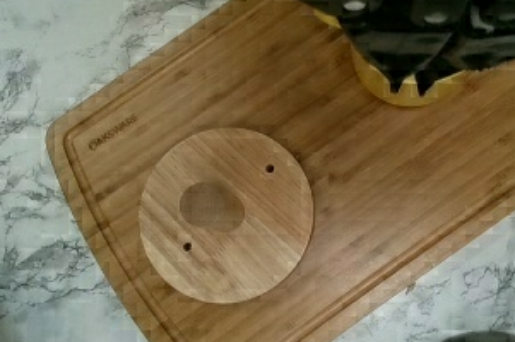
Operator: Can the hand, opened 70 mm, get around the round wooden lid? Write 1 for yes and 0 for no.
Robot: 0
Operator: Which sits in front relative to the camera, the round wooden lid or the cutting board?
Robot: round wooden lid
